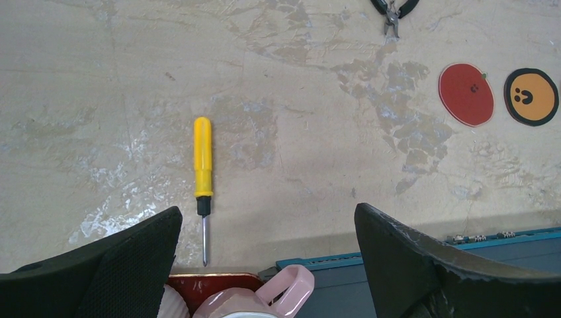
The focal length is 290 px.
(1) In the wrist camera image, which vertical direction is the yellow screwdriver near 201,127 from the pale pink cup near 234,303? Reply with down or up.
Solution: up
(2) Which way must the red coaster near 464,89 move to reach the yellow screwdriver near 201,127, left or right?
Solution: left
(3) If someone dragged the red coaster near 464,89 to the pale pink cup near 234,303, would that drag bring the object closer to the camera or farther from it?
Solution: closer
(4) Down or up: in the picture, where is the pale pink cup near 234,303 compared with the red coaster near 464,89?
Solution: down
(5) What's the horizontal direction, as seen in this image, that the pale pink cup near 234,303 should be moved to line up with the gripper?
Solution: right
(6) Which side of the pink cup handle near 298,286 are the jaws on in the picture, left or right?
Solution: left
